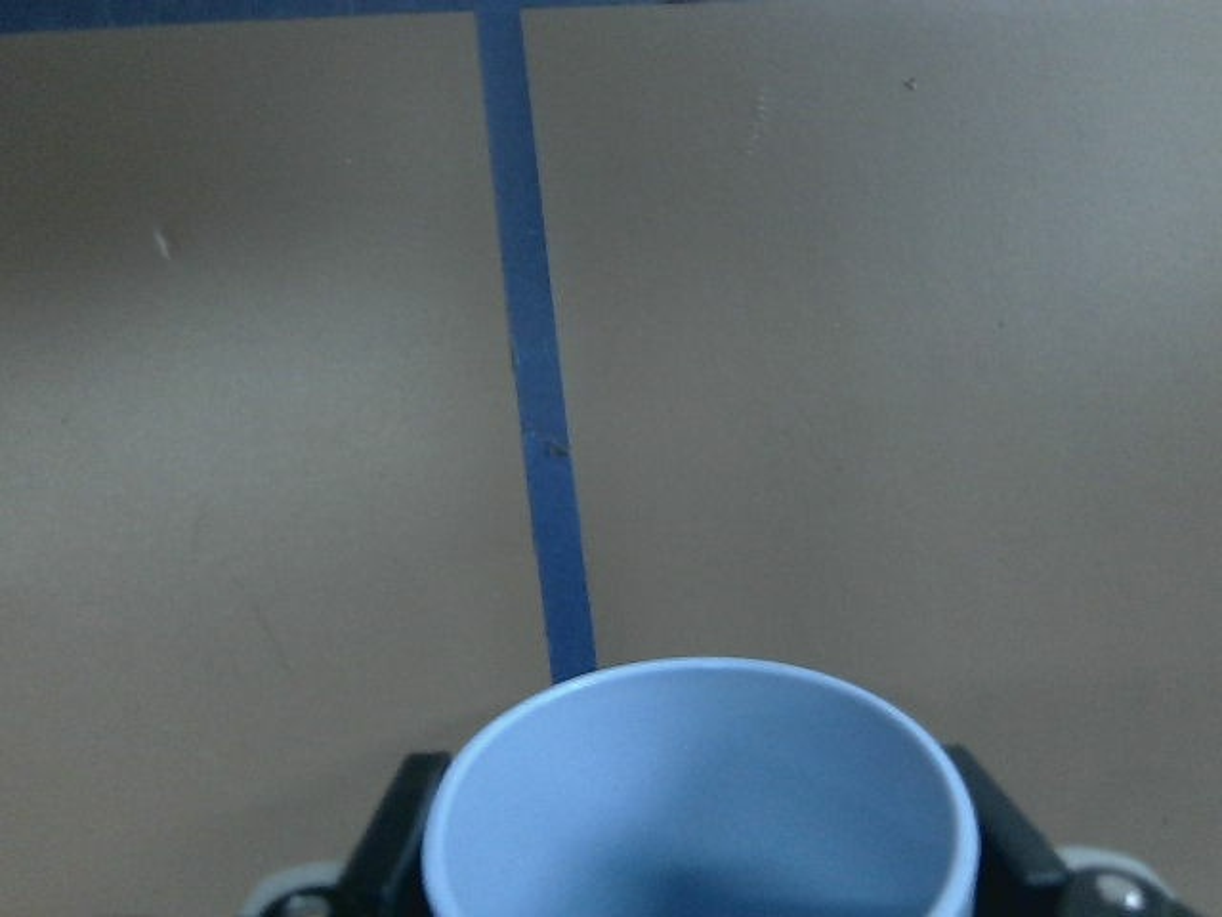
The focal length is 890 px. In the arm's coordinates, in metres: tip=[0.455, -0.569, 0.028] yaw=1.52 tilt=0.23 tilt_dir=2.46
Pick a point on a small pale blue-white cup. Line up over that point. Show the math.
Small pale blue-white cup: at (669, 788)
Where the gripper would land: (680, 780)
Error right in the image ≈ -0.005 m
Error up in the image ≈ 0.003 m
Image right, in the arm's axes = (cos(yaw), sin(yaw)) = (cos(1.52), sin(1.52)) = (0.051, 0.999)
Image up, in the arm's axes = (-sin(yaw), cos(yaw)) = (-0.999, 0.051)
Move = error right × image right + error up × image up = -0.005 × (0.051, 0.999) + 0.003 × (-0.999, 0.051) = (-0.003, -0.005) m
Goal = tip + move = (0.455, -0.569) + (-0.003, -0.005) = (0.452, -0.574) m
Distance to move = √((-0.003)² + (-0.005)²) = 0.006 m
Lined up before moving (within 0.02 m)? 0.006 < 0.02, so yes
